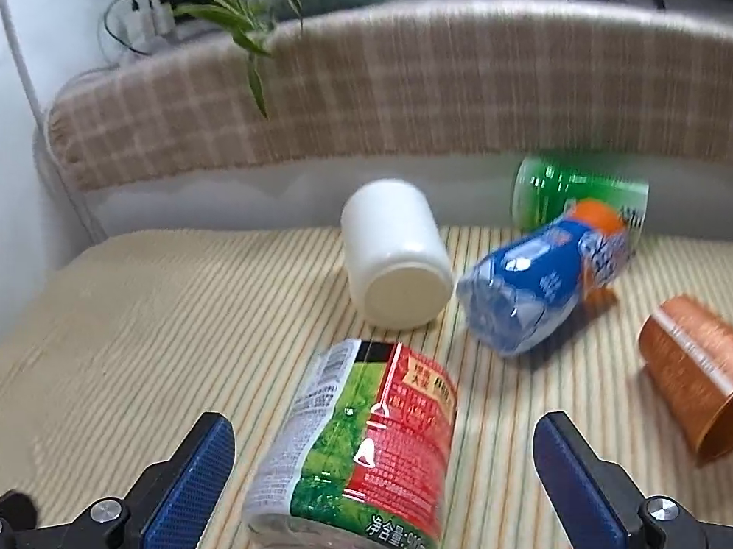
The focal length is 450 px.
In top-left-origin pixel coordinates, is the y of the green bottle near (576, 186) minus the y of the plaid-covered ledge near (465, 87) negative or positive?
positive
If you trim the photo inward from its right edge, which gets cut off first, the blue bottle near (539, 278) or the white jar near (395, 263)?
the blue bottle
If a zoomed-in crop is centered on the green bottle near (576, 186) and I want it on the white jar near (395, 263) instead, which way do I slide the crop, left or right?
left
If someone viewed this photo upside down, would the blue bottle near (539, 278) look lower than the plaid-covered ledge near (465, 87) to them?
no
